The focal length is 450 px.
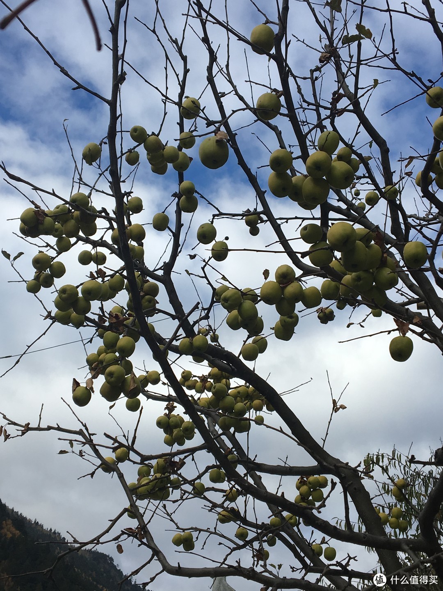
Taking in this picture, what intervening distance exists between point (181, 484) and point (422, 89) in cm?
377

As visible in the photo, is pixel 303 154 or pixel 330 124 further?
pixel 330 124

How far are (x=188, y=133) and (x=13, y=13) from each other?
3.42 meters

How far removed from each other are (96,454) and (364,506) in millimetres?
2327

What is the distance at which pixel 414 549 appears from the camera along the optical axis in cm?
344

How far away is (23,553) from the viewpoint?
16406 millimetres

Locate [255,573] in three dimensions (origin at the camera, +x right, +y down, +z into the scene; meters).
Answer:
(0.28, 2.29, 3.69)

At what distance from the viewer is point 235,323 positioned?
3.28 m

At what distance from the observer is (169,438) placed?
465 cm

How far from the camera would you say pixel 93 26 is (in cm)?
40

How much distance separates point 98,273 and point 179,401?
3.98 ft

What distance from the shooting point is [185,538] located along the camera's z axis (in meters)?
4.54

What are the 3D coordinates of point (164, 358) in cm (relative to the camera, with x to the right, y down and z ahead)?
(-38, 42, 302)

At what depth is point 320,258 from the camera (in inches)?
103

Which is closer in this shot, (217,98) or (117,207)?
(117,207)

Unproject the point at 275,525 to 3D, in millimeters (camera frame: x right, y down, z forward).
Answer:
(543, 2327, 4523)

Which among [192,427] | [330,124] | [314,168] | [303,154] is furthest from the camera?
[192,427]

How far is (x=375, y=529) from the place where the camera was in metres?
3.75

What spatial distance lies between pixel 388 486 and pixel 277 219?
161 inches

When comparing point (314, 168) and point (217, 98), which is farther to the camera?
point (217, 98)

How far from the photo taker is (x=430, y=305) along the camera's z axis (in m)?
3.17

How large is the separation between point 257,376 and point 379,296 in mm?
1690

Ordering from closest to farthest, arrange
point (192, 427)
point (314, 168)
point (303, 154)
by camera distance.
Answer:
point (314, 168), point (303, 154), point (192, 427)
